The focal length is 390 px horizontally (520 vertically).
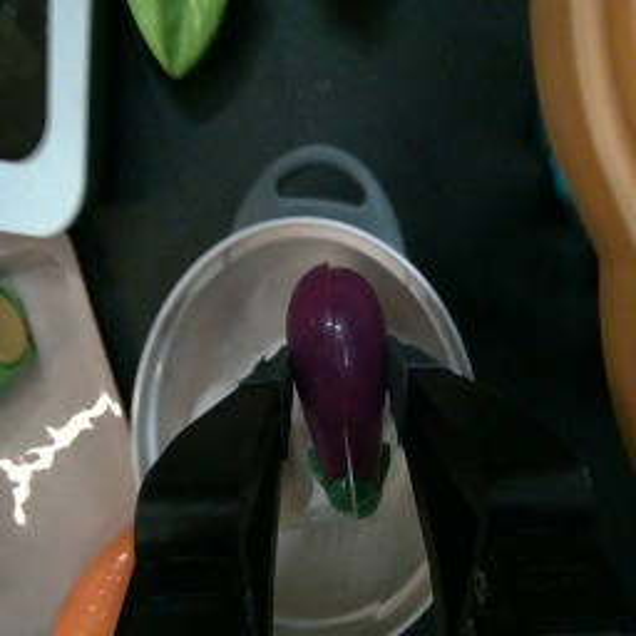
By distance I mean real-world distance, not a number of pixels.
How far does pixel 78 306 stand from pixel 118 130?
0.189 feet

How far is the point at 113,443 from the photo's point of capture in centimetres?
17.3

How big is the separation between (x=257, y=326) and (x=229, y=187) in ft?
0.147

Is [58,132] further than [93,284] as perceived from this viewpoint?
No

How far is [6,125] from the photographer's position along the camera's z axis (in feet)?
0.436

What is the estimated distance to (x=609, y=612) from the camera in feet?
0.207

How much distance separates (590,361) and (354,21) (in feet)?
0.464

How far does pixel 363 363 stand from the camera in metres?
0.124

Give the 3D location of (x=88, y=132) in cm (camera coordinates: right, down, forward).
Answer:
(-8.0, -4.7, 13.4)

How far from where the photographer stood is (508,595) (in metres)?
0.066

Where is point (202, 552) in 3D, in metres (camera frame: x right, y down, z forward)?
(-0.022, 0.032, 0.071)

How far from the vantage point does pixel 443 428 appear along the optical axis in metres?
0.090

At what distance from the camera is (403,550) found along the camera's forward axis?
148 mm

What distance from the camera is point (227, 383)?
159mm

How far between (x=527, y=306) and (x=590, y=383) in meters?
0.036

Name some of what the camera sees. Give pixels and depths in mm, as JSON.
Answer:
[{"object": "glossy purple eggplant", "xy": [336, 361], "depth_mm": 122}, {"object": "small white handled bowl", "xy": [185, 336], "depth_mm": 140}]
